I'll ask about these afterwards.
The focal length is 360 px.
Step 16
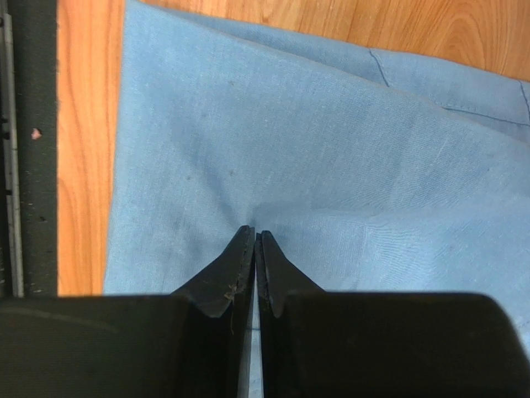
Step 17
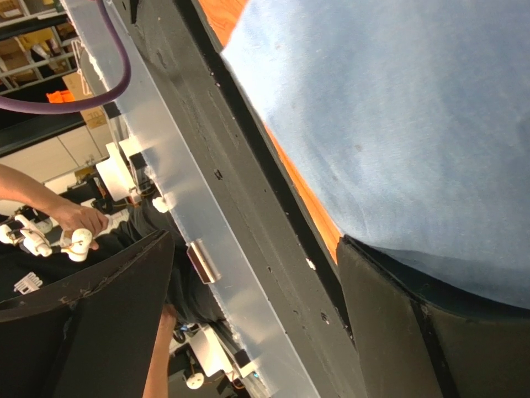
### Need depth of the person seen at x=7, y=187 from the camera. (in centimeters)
87.2 centimeters.

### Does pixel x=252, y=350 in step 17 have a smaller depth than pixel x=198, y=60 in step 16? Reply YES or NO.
NO.

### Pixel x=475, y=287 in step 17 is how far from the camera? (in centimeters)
9.9 centimeters.

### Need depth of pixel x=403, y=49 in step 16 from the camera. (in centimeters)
16.0 centimeters.

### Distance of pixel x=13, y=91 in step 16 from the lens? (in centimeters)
14.2 centimeters.

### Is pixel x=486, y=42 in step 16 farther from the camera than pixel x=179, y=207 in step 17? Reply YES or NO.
NO.

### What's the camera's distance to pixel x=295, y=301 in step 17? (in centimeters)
24.9 centimeters.

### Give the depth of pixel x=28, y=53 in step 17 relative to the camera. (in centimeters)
395.8 centimeters.

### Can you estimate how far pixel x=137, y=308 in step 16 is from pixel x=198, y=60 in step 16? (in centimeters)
12.6 centimeters.

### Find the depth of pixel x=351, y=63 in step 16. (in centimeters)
15.5 centimeters.

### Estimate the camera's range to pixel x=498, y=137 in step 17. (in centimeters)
7.6 centimeters.

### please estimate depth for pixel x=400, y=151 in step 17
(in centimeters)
9.9 centimeters.

